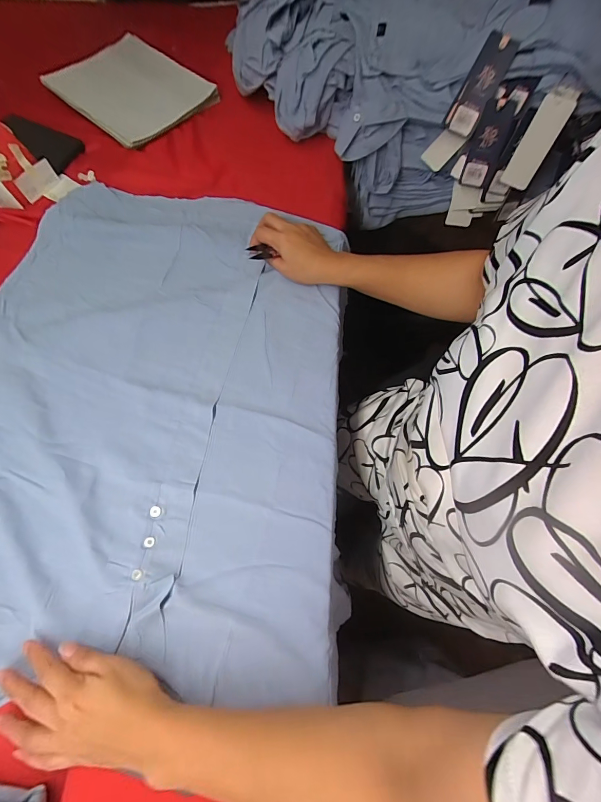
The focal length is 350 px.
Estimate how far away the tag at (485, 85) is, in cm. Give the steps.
Edges: (506, 34), (453, 133)
Physical span ≈ 17.2 cm
Span in pixels = √((506 − 453)² + (133 − 34)²) = 112 px
Distance = focal length × physical span / span in pixels = 350 × 17.2 / 112 = 53.8 cm
